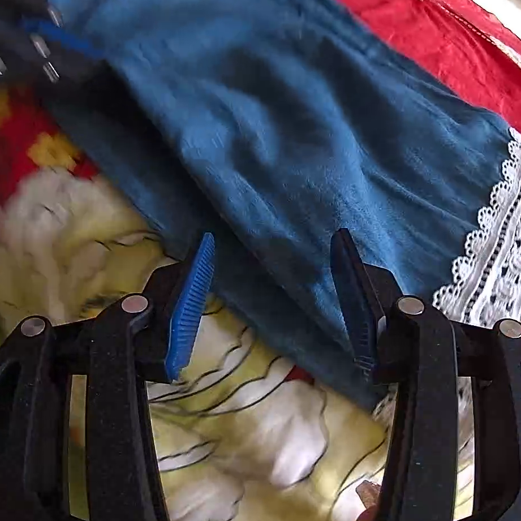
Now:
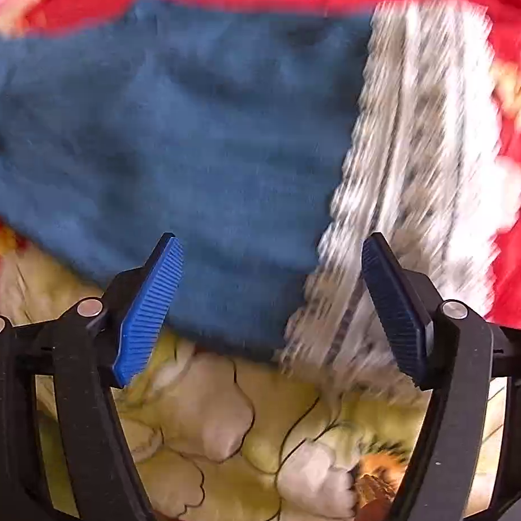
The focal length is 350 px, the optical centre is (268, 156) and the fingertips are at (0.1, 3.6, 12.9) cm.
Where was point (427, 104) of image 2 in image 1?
out of view
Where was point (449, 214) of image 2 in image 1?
[518, 314]
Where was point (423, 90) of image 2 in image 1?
out of view
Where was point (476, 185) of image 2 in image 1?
out of view
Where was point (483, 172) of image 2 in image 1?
out of view
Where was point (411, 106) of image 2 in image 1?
[517, 218]
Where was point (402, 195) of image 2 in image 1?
[495, 284]
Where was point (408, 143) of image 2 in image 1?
[509, 247]
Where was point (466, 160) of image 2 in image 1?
out of view
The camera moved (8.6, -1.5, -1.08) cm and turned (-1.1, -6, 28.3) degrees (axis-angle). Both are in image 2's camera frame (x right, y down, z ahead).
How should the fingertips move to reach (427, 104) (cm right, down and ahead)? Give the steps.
In image 1: out of view, so can't triangulate
Depth ≈ 15.4 cm
Right of the camera ≈ 7.6 cm
Down from the camera ≈ -2.5 cm
Offset = (right, down, depth) − fingertips = (7.6, -2.5, 15.4) − (0.1, 3.6, 12.9) = (7.5, -6.1, 2.5) cm
Between the fingers? no
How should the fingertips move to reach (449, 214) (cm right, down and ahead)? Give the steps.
In image 1: (518, 314)
Lens distortion: too large to triangulate
Depth ≈ 12.0 cm
Right of the camera ≈ 6.9 cm
Down from the camera ≈ 2.2 cm
Offset = (right, down, depth) − fingertips = (6.9, 2.2, 12.0) − (0.1, 3.6, 12.9) = (6.8, -1.4, -0.9) cm
Between the fingers? no
